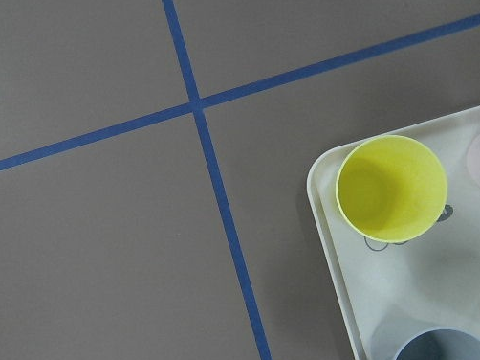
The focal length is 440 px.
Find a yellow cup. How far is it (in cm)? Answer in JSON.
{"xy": [392, 187], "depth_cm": 38.6}
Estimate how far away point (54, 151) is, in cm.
43.5
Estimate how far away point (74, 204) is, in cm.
43.3
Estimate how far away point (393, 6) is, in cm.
39.7
